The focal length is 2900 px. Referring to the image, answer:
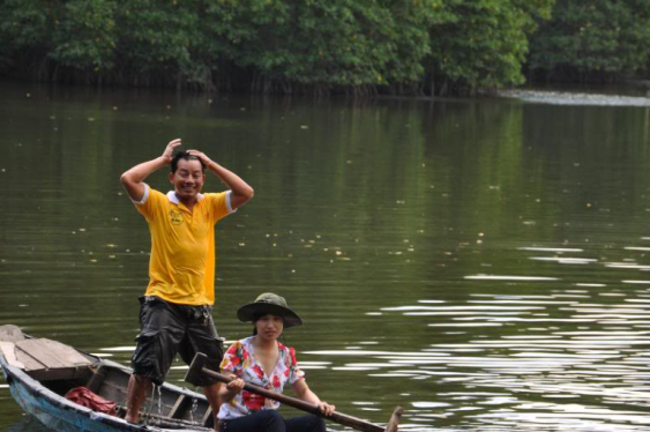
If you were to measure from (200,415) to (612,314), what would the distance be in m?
8.55

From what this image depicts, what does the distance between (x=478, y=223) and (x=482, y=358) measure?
1623 centimetres

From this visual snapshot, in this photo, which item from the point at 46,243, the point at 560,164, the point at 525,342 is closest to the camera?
the point at 525,342

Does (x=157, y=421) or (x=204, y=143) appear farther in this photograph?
(x=204, y=143)

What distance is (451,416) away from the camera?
778 inches

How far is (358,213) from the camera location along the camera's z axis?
4028cm

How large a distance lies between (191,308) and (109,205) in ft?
70.6

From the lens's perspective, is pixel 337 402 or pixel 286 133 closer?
pixel 337 402

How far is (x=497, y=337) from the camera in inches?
975

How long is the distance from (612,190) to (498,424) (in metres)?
30.2

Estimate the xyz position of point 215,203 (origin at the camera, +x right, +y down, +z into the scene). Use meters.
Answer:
(-0.69, -0.08, 18.25)

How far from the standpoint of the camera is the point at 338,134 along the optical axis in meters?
68.7

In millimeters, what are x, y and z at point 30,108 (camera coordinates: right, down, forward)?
(-7656, -2807, 75350)

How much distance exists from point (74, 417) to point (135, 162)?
106ft

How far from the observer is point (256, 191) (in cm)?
4419

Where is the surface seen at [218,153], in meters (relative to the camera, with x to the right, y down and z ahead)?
(-2.04, -1.21, 55.58)

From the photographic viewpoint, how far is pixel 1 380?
70.0ft

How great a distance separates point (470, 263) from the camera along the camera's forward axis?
106ft

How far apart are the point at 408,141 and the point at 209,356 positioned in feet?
157

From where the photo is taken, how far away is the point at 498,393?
21053mm

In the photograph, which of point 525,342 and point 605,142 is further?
point 605,142

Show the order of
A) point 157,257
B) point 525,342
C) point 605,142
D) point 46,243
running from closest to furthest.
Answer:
point 157,257 < point 525,342 < point 46,243 < point 605,142

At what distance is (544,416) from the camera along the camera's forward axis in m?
19.8
